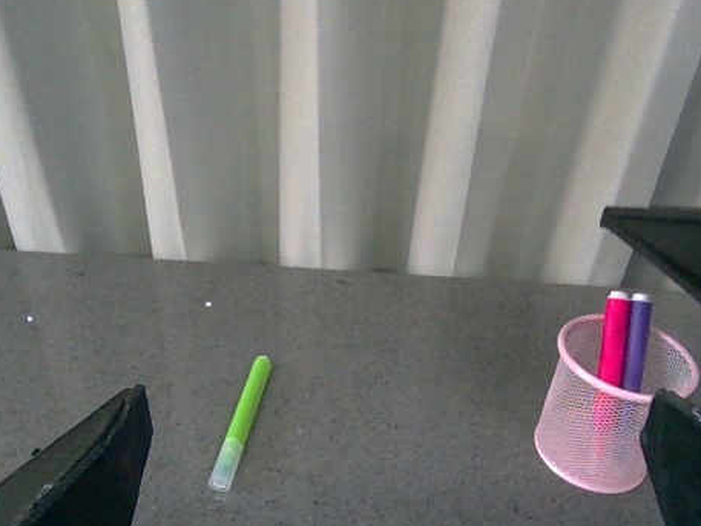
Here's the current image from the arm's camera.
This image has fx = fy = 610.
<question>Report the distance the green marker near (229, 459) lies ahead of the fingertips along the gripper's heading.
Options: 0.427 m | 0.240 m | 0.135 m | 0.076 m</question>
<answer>0.240 m</answer>
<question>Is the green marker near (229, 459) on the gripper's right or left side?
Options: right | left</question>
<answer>left</answer>
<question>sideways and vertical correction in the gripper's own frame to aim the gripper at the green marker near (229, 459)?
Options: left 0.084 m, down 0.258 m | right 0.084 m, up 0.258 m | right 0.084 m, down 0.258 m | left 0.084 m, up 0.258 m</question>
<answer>left 0.084 m, down 0.258 m</answer>
